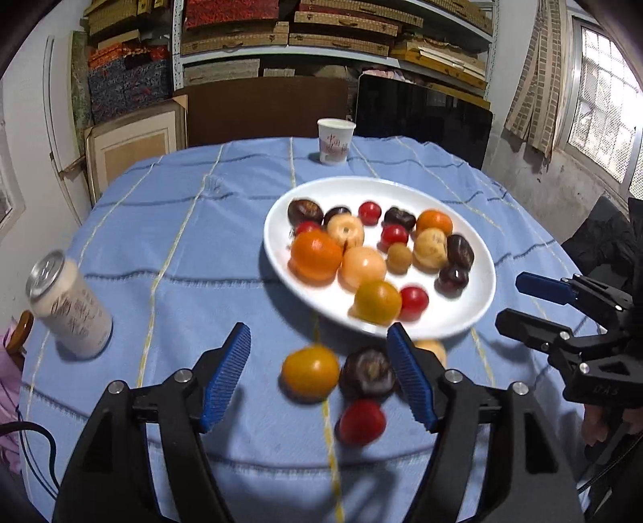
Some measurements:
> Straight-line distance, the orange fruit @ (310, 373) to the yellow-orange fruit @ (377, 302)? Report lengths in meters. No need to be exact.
0.07 m.
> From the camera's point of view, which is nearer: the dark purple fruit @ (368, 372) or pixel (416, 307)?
The dark purple fruit @ (368, 372).
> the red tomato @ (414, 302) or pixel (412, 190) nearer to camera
The red tomato @ (414, 302).
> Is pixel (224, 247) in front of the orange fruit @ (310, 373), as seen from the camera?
No.
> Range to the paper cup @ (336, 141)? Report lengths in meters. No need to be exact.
0.41 m.
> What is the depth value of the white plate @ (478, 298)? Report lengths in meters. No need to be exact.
0.20 m.
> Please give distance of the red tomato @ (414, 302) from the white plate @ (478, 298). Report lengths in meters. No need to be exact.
0.08 m.
